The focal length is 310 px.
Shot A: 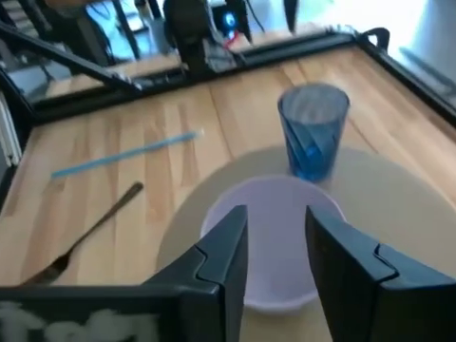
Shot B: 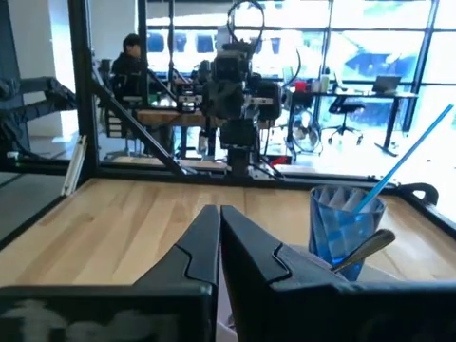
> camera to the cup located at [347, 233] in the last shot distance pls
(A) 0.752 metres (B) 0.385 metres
(B)
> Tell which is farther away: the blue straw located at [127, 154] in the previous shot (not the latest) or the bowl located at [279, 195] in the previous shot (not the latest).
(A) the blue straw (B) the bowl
(A)
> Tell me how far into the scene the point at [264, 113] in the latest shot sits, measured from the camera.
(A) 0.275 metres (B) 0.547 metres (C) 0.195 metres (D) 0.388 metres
(B)
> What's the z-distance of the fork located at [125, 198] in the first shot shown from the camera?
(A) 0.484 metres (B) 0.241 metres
(A)
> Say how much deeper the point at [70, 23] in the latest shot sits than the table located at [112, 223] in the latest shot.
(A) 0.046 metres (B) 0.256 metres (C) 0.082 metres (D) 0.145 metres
(C)
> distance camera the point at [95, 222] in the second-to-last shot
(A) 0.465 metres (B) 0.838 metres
(A)
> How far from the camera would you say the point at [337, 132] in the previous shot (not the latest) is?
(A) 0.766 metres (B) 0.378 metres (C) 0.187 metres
(B)
